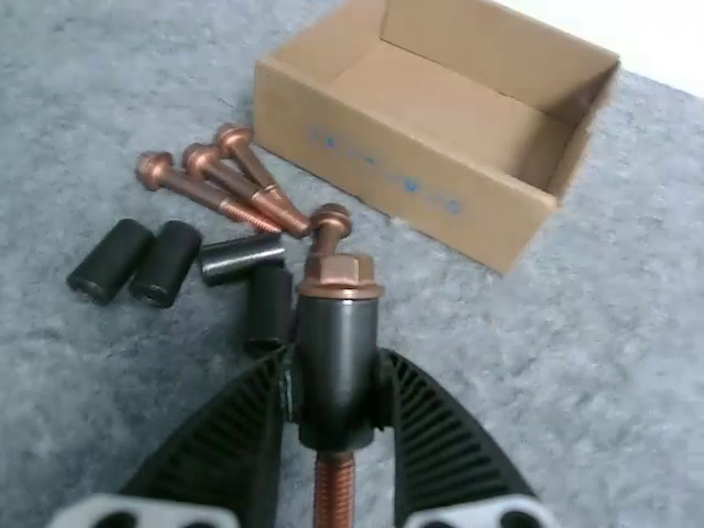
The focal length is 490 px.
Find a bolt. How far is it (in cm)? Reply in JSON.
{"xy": [201, 158], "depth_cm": 24.0}
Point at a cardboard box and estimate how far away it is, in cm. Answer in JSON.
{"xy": [443, 110], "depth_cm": 31.4}
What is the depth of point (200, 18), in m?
0.34
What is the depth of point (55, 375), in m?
0.18
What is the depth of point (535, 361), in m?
0.22
